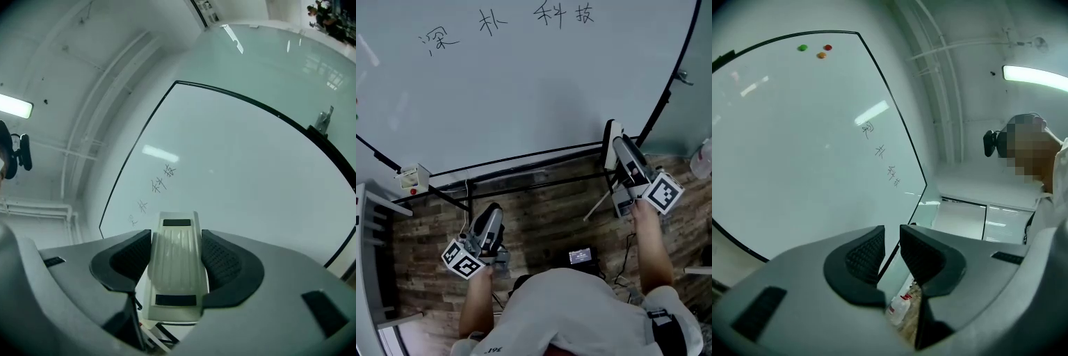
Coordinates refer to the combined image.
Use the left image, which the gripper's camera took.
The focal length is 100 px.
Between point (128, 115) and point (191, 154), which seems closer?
point (191, 154)

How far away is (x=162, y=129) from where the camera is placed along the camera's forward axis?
424mm

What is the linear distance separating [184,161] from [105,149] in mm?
1905

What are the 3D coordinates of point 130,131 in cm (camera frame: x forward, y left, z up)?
(128.8, 64.8, 63.9)

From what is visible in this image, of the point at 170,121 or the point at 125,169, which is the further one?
the point at 125,169

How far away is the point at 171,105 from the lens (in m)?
0.413

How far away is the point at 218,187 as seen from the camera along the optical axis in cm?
27.8

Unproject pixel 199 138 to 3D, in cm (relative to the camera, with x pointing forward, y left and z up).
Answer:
(32.7, -6.9, 13.1)

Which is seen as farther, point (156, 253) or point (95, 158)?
point (95, 158)

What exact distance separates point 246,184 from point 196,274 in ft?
0.791

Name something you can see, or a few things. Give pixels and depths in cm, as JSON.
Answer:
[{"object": "whiteboard", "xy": [257, 187], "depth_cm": 22.4}, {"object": "eraser", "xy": [177, 267], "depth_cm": 7.6}]

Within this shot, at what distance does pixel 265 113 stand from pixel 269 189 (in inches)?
8.34

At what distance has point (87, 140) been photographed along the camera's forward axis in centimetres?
130.3

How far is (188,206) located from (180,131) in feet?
0.891

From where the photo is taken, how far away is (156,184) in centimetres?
41.0

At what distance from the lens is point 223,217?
0.855 ft

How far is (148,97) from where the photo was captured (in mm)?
1234

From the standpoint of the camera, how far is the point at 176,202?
349 mm
